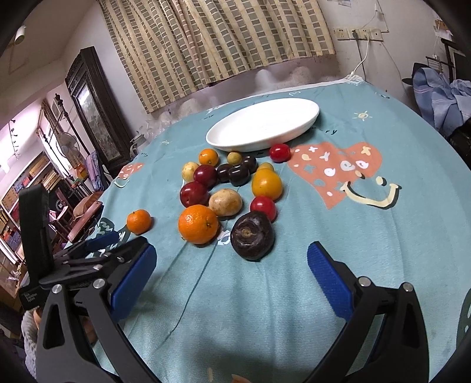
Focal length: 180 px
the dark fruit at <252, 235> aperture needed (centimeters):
4.4
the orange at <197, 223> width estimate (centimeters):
4.6
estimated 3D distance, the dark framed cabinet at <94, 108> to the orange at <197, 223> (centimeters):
187.2
